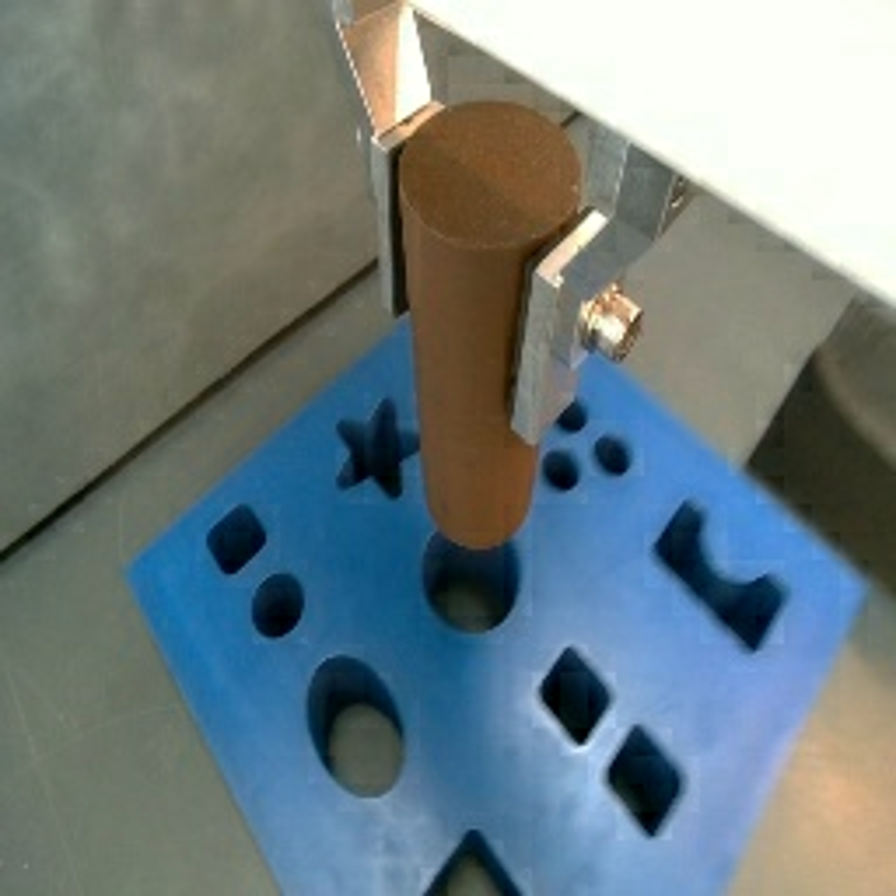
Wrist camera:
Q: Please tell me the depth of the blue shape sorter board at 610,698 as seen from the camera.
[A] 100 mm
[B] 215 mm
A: [B] 215 mm
